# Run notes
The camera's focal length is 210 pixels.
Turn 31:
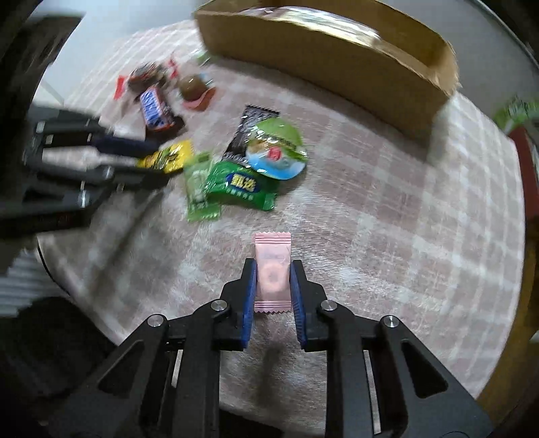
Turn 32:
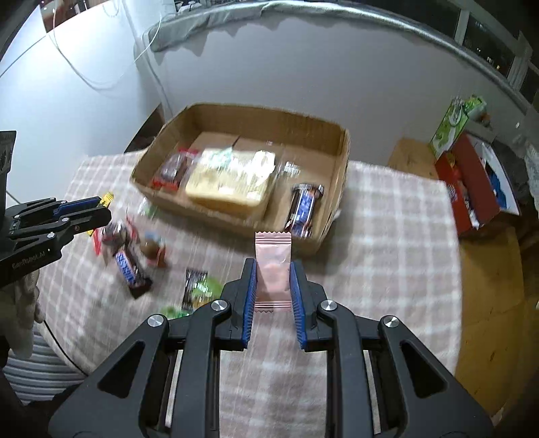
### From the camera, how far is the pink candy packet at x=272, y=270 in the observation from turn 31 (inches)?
Relative to the camera, the pink candy packet at x=272, y=270 in the observation from turn 31 sits at a depth of 4.6 inches.

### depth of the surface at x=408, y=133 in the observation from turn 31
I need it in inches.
The surface at x=408, y=133 in the observation from turn 31 lies at roughly 5.6 inches from the camera.

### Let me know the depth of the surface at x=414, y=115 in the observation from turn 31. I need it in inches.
From where the picture was taken, the surface at x=414, y=115 in the observation from turn 31 is about 4.8 inches away.

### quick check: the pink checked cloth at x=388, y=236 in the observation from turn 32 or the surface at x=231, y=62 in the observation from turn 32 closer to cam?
Looking at the pink checked cloth at x=388, y=236 in the observation from turn 32 and the surface at x=231, y=62 in the observation from turn 32, the camera sits closer to the pink checked cloth at x=388, y=236 in the observation from turn 32.

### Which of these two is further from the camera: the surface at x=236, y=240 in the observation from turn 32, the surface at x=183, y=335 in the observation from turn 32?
Between the surface at x=183, y=335 in the observation from turn 32 and the surface at x=236, y=240 in the observation from turn 32, the one that lies farther from the camera is the surface at x=236, y=240 in the observation from turn 32.

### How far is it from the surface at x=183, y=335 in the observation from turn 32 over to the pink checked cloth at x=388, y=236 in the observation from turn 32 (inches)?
The actual distance between the surface at x=183, y=335 in the observation from turn 32 and the pink checked cloth at x=388, y=236 in the observation from turn 32 is close to 10.0 inches.

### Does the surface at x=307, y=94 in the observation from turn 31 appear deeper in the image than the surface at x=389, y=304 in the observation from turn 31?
yes

